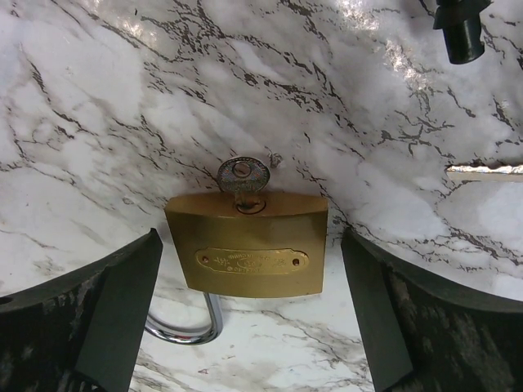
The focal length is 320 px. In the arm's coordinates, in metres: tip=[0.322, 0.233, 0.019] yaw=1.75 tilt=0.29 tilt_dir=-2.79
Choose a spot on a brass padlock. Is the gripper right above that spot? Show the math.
Brass padlock: at (249, 242)
Spot straight below the gripper: (250, 240)
Error right in the image ≈ 0.001 m
Error up in the image ≈ 0.011 m
Image right, in the arm's axes = (cos(yaw), sin(yaw)) = (cos(1.75), sin(1.75)) = (-0.178, 0.984)
Image up, in the arm's axes = (-sin(yaw), cos(yaw)) = (-0.984, -0.178)
Move = error right * image right + error up * image up = 0.001 * (-0.178, 0.984) + 0.011 * (-0.984, -0.178) = (-0.011, -0.001) m
Goal = tip + move = (0.322, 0.233) + (-0.011, -0.001) = (0.311, 0.232) m
Distance to move = sqrt((-0.011)^2 + (-0.001)^2) = 0.011 m
Lined up (within 0.02 m)? 0.011 < 0.02, so yes
